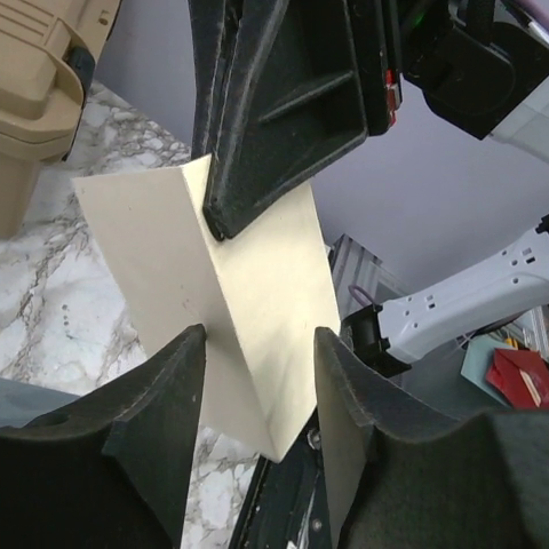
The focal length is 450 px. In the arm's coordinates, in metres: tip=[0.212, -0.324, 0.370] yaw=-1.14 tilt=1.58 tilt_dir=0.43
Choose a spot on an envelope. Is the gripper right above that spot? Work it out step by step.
Envelope: pixel (259, 288)
Going straight down, the gripper lands at: (259, 336)
Gap right in the image ≈ -0.004 m
Gap up in the image ≈ 0.013 m
Image right, in the arm's axes = (cos(yaw), sin(yaw)) = (cos(-1.14), sin(-1.14)) = (0.418, -0.909)
Image up, in the arm's axes = (-sin(yaw), cos(yaw)) = (0.909, 0.418)
Move = gap right × image right + gap up × image up = -0.004 × (0.418, -0.909) + 0.013 × (0.909, 0.418) = (0.010, 0.009) m
Goal = tip + move = (0.212, -0.324) + (0.010, 0.009) = (0.222, -0.315) m
Distance to move = √(0.010² + 0.009²) = 0.013 m
Lined up (within 0.02 m)? 0.013 < 0.02, so yes
